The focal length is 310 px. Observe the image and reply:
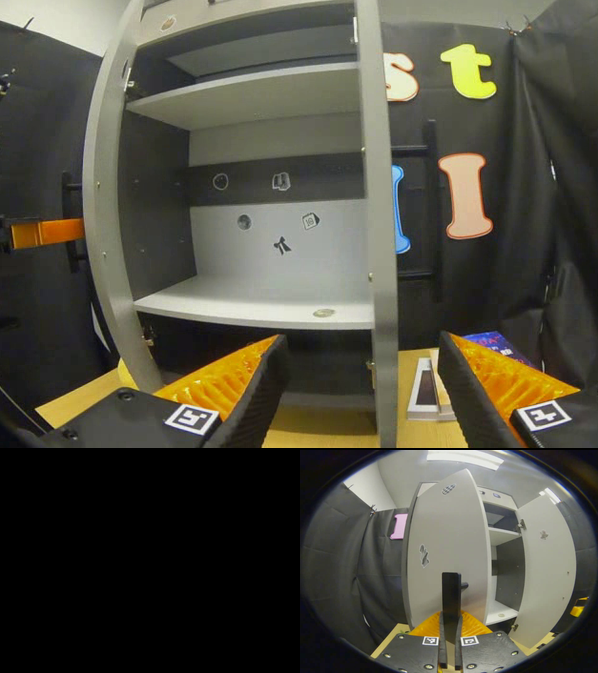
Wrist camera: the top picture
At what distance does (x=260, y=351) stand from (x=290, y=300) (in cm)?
47.5

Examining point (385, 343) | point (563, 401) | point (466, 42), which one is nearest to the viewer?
point (563, 401)

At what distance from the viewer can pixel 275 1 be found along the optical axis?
425 mm

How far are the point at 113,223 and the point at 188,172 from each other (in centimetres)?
31.5

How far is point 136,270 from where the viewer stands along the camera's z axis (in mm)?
583

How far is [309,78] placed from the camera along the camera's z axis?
1.519 ft

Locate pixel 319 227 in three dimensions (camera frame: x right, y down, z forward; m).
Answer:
(0.046, 0.009, 0.708)

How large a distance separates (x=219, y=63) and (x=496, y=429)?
858 millimetres

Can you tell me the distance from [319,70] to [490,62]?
2.966 ft

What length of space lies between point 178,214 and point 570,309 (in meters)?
1.204

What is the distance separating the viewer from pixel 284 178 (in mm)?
723

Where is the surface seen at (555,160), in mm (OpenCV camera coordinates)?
(802, -232, 698)

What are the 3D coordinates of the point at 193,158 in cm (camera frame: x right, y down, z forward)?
(-29.6, -19.5, 78.8)

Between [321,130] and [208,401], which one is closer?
[208,401]

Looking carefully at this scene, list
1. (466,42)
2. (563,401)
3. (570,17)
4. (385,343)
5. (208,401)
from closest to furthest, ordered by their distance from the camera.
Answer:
(563,401)
(208,401)
(385,343)
(570,17)
(466,42)

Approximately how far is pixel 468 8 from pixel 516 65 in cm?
39.6

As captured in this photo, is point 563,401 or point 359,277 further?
point 359,277

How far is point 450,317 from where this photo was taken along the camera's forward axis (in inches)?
36.87

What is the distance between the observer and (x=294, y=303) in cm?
58.0

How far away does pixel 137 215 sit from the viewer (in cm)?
60.1

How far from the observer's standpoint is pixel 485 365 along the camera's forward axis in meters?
0.096

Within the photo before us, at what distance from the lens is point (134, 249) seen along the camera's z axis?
1.914 ft
